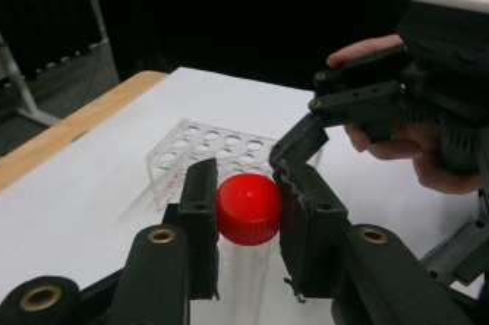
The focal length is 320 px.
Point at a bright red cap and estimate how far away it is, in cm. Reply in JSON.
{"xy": [249, 201], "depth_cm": 9.2}
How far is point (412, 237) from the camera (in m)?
0.31
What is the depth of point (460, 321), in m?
0.05
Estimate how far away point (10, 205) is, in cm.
36.5
